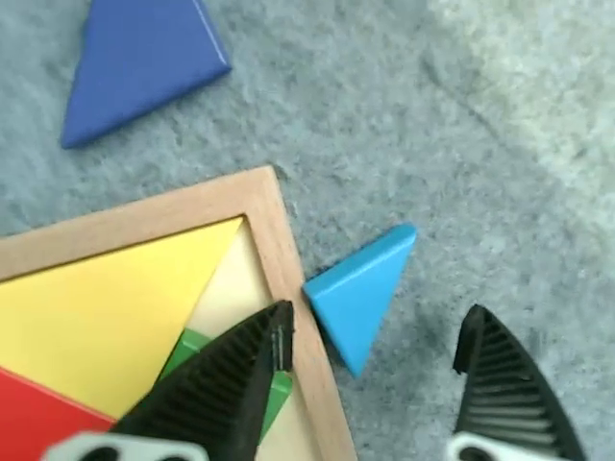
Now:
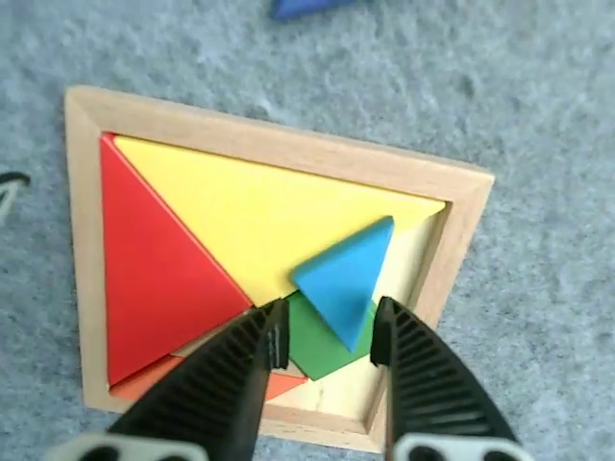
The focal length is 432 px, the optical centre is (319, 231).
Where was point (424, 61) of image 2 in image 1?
[233, 158]
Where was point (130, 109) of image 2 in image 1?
out of view
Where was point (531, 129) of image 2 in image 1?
[361, 199]
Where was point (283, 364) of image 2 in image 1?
on the gripper
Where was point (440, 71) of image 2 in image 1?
[252, 163]
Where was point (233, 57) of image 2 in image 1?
[44, 190]
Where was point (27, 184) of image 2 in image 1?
out of view
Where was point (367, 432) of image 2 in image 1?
out of view
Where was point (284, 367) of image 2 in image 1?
on the gripper
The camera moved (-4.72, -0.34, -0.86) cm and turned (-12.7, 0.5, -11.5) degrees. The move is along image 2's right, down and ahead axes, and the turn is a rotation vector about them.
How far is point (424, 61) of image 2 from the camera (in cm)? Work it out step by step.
In image 1: (233, 158)
Lens distortion: small
Without the rotation = (233, 158) rotated by (12.7, -0.5, 11.5) degrees = (250, 37)
Parallax in x = 250 - 424 = -174 px
Pixels from centre = 250 - 319 = -69 px
Depth = (focal length × move right - pixels from centre × move ahead) / parallax = (432 × (-4.72) - (-69) × (-0.86)) / (-174) = (-2039.04 - 59.34) / (-174) = -2098.38 / (-174) = 12.1 cm
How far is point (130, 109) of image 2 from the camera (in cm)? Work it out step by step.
In image 1: out of view, so can't triangulate
Estimated depth ≈ 12.2 cm
